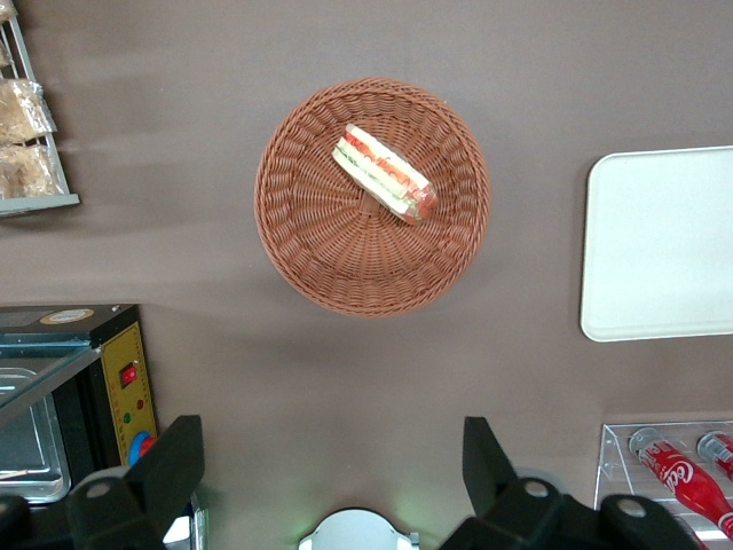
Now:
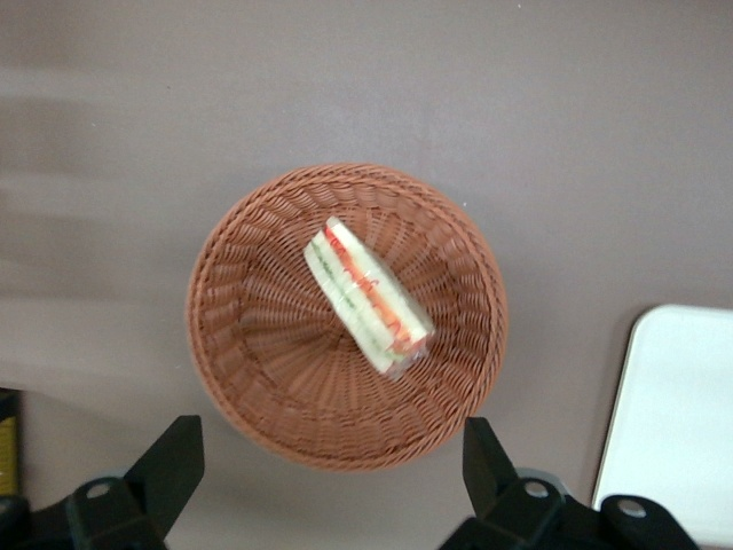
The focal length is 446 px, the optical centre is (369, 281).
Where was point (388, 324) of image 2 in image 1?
[402, 182]
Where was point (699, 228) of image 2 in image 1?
[626, 89]
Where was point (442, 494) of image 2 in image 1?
[465, 334]
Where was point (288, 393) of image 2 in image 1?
[336, 270]
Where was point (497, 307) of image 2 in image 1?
[479, 169]
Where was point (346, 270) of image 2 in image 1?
[365, 156]
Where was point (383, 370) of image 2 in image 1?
[403, 213]
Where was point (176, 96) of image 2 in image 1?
[219, 57]
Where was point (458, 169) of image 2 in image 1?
[436, 75]
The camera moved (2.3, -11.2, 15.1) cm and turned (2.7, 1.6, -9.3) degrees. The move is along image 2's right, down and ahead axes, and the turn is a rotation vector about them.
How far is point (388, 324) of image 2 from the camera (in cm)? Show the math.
In image 1: (402, 182)
Lens distortion: small
With the camera's turn undone = (402, 182) rotated by (-2.7, -1.6, 9.3) degrees = (403, 209)
Parallax in y = 209 − 324 = -115 px
Pixels from centre = 209 − 281 = -72 px
Depth = (focal length × move down − pixels from centre × move ahead) ÷ parallax = (446 × (-11.2) − (-72) × 15.1) ÷ (-115) = (-4995.2 − (-1087.2)) ÷ (-115) = -3908 ÷ (-115) = 34.0 cm
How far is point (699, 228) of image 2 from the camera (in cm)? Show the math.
In image 1: (626, 89)
Lens distortion: small
With the camera's turn undone = (626, 89) rotated by (-2.7, -1.6, 9.3) degrees = (631, 157)
Parallax in y = 157 − 228 = -71 px
Pixels from centre = 157 − 281 = -124 px
Depth = (focal length × move down − pixels from centre × move ahead) ÷ parallax = (446 × (-11.2) − (-124) × 15.1) ÷ (-71) = (-4995.2 − (-1872.4)) ÷ (-71) = -3122.8 ÷ (-71) = 44.0 cm
